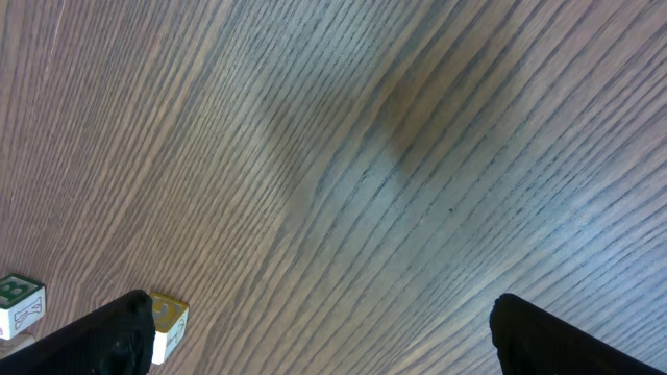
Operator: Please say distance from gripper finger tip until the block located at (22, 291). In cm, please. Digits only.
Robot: 29.1
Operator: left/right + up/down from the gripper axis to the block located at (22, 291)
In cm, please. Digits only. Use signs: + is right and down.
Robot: (-23.8, 10.9)
